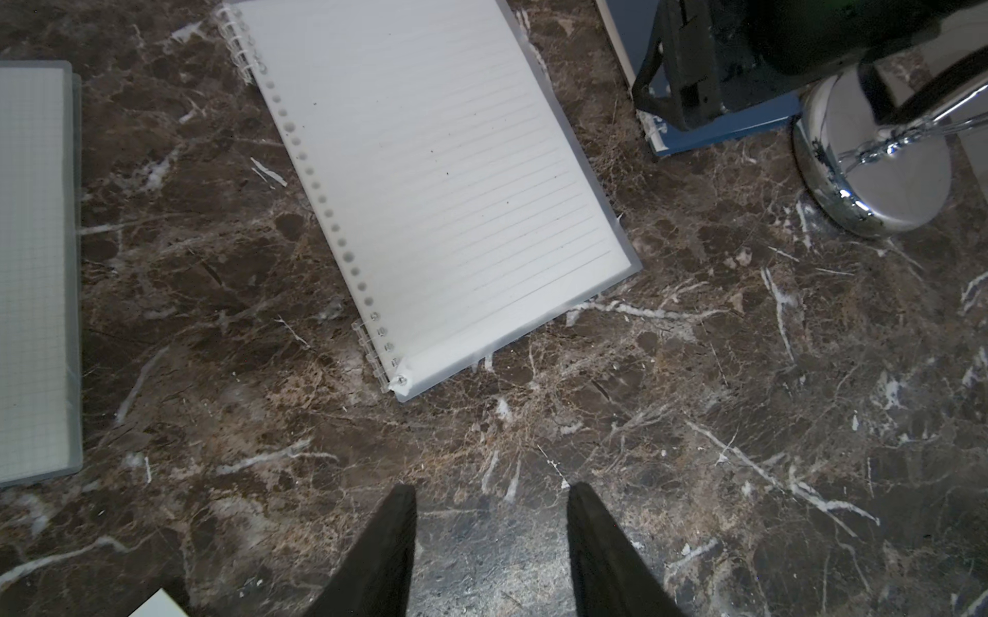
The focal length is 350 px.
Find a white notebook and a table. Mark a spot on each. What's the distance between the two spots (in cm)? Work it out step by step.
White notebook: pixel (428, 160), depth ~ 23.5 cm
Table: pixel (695, 428), depth ~ 24.2 cm
Offset across the image ~ 25.3 cm
Depth offset = 24.2 - 23.5 = 0.7 cm
Distance = sqrt(offset across the image**2 + depth offset**2) = sqrt(25.3**2 + 0.7**2) = 25.3 cm
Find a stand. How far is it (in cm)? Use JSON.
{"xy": [876, 181], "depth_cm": 28.6}
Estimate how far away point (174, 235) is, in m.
0.199
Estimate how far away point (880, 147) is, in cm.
28.9
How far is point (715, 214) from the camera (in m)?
0.275
